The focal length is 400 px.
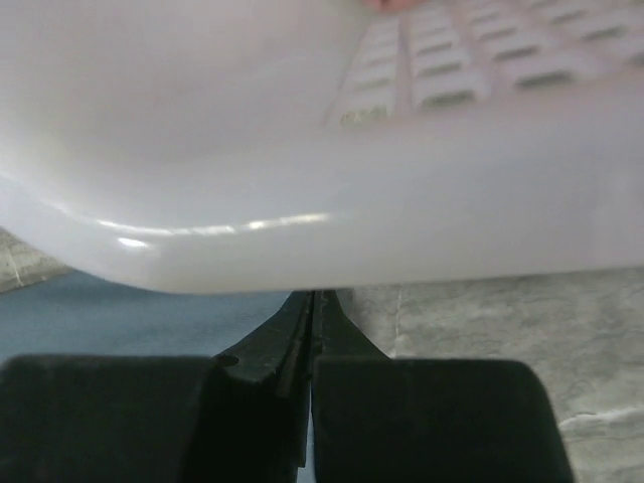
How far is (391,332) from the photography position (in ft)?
0.548

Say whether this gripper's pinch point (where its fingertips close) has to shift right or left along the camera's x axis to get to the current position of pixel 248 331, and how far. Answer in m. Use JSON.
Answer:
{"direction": "left", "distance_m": 0.032}

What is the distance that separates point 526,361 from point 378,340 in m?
0.060

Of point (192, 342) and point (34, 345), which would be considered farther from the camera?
point (34, 345)

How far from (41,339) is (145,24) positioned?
0.591 ft

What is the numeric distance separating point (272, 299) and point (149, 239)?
0.131 m

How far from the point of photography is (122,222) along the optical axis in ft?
0.138

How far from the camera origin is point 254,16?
0.124 metres

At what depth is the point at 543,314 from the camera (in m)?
0.149

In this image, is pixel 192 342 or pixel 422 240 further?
pixel 192 342

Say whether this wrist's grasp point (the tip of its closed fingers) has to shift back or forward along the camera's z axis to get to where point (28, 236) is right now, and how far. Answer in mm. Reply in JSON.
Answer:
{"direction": "back", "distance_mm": 102}

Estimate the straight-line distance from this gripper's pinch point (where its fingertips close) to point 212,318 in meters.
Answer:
0.062

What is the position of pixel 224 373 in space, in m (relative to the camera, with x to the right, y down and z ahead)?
(-0.010, 0.013, 0.038)

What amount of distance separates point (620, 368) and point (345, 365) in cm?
16.6

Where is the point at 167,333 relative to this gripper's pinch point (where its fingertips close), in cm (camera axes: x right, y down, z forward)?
(-7.5, 2.8, 4.5)

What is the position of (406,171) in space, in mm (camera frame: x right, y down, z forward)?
(7, -6, 35)

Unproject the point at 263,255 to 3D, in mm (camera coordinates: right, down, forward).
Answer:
(-7, 2, 40)

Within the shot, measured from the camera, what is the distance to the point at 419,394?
0.104ft

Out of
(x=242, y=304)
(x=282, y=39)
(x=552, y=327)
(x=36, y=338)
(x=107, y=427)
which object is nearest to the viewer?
(x=107, y=427)

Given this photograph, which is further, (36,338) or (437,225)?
(36,338)

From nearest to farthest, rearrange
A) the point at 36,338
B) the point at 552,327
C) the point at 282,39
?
the point at 282,39 < the point at 552,327 < the point at 36,338

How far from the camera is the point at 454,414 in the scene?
0.031 m

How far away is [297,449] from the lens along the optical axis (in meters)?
0.068

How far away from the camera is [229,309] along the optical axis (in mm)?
177

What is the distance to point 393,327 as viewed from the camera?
0.166m

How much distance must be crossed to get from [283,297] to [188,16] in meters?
0.109

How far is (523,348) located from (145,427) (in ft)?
0.520
